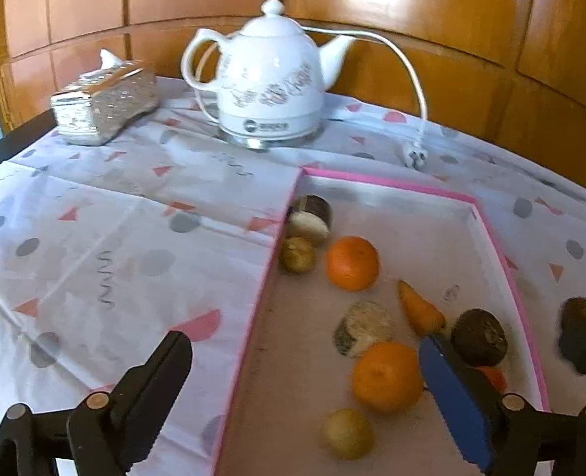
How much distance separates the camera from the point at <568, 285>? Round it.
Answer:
0.25 m
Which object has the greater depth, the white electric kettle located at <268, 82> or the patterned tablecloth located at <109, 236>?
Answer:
the white electric kettle
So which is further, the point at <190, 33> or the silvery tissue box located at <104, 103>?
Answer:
the point at <190, 33>
